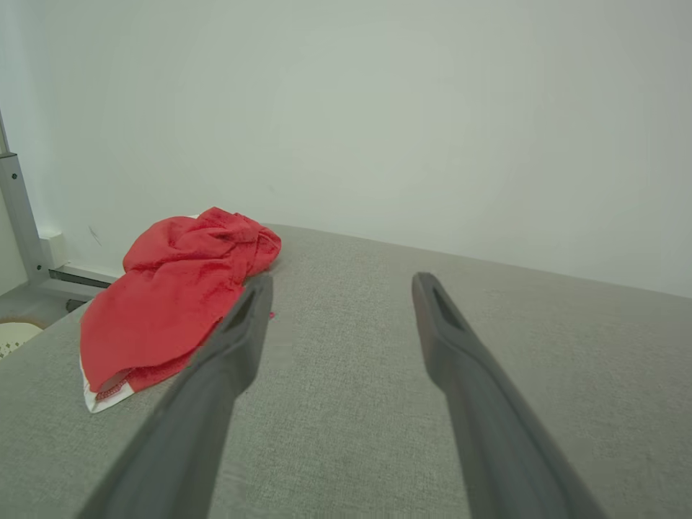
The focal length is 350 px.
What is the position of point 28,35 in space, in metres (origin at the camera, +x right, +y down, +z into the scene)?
(-0.643, -0.456, 0.672)

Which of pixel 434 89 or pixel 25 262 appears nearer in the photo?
pixel 434 89

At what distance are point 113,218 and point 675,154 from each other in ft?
3.68

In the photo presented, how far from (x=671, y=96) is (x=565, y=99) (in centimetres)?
16.1

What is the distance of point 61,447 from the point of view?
0.21 meters

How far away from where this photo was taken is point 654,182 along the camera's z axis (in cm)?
59.4

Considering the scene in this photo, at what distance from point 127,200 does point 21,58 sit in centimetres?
34.6

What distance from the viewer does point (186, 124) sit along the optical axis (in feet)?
2.27

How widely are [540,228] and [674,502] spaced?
1.716 feet

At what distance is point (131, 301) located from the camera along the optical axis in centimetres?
29.5

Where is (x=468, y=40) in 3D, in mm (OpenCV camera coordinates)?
(197, -353, 568)

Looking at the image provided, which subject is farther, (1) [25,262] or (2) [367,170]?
(1) [25,262]

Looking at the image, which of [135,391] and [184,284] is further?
[184,284]

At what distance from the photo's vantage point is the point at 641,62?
0.54 m

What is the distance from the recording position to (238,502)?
19.1 cm

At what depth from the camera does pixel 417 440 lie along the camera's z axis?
228 millimetres

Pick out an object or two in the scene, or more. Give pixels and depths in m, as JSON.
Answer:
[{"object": "crumpled garment", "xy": [180, 287], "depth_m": 0.314}]

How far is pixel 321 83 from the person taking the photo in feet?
2.06
